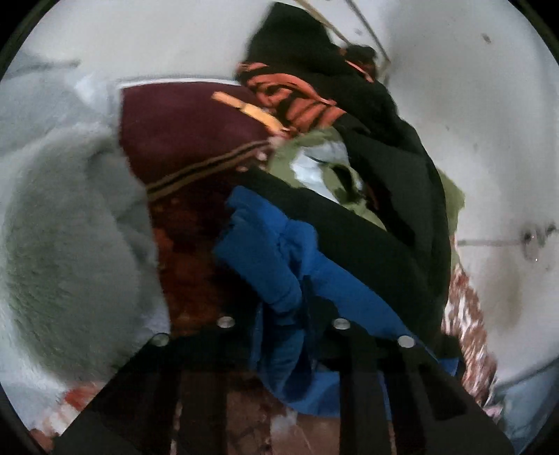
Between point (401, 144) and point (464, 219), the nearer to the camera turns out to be point (401, 144).
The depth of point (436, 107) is 56.6 centimeters.
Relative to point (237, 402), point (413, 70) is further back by 44.9 centimeters.
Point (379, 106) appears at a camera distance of 24.9 centimeters.
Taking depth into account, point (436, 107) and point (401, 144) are 64.6 centimeters apart.
